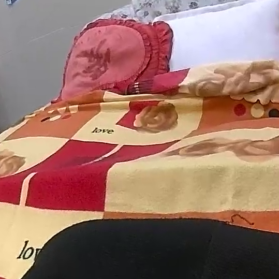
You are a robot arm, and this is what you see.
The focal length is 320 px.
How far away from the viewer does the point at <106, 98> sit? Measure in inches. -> 33.1 inches.
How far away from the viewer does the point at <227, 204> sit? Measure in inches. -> 10.7 inches.
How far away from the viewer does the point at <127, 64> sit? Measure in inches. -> 35.1 inches.
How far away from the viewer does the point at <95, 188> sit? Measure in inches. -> 13.2 inches.
